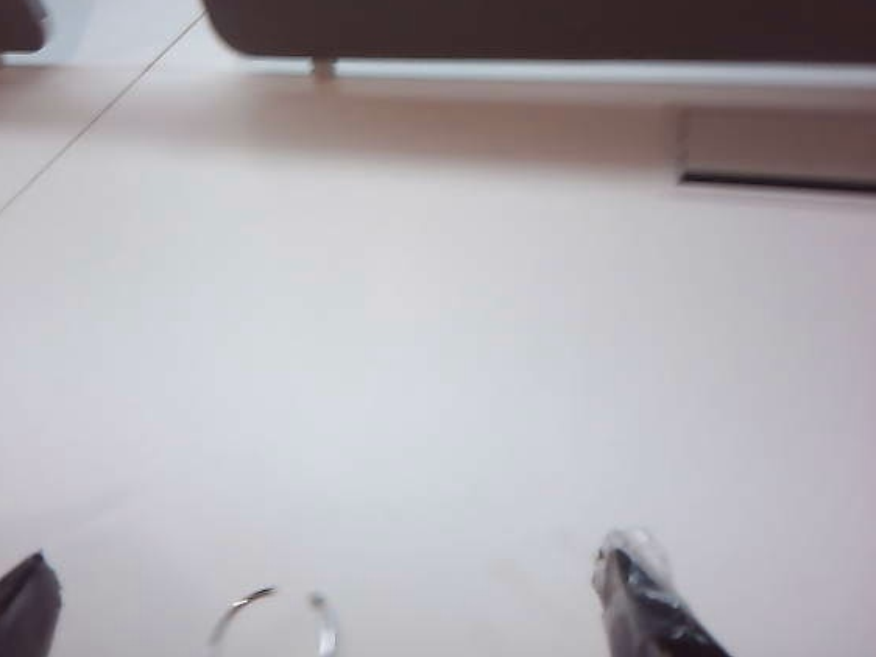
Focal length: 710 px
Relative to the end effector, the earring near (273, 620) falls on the left.
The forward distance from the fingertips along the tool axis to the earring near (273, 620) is 12.8cm.
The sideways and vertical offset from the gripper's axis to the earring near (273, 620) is 4.9cm left and 21.2cm down.
